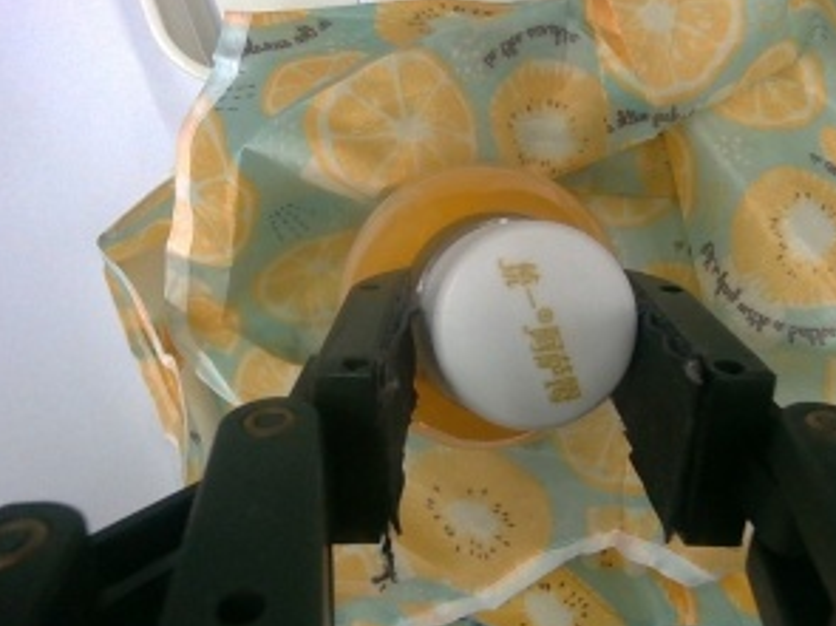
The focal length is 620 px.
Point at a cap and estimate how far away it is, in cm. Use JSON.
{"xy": [525, 293], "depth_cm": 8.9}
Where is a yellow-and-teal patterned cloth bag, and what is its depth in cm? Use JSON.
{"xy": [769, 123], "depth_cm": 20.7}
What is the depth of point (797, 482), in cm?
6.4
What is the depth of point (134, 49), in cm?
23.4
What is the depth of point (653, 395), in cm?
8.6
